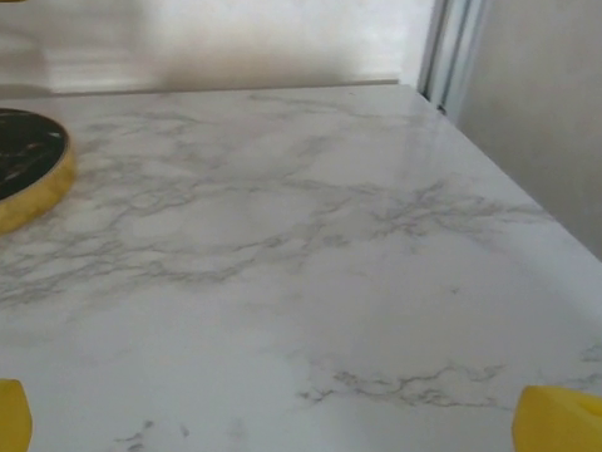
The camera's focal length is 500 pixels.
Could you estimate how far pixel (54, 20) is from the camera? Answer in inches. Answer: 16.4 in
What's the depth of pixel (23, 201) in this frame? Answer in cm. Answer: 28.5 cm
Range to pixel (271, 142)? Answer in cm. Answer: 39.9 cm
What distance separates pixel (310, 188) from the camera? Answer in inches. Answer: 13.7 in
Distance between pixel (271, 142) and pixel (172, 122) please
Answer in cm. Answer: 9.0 cm
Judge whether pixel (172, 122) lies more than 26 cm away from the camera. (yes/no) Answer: yes
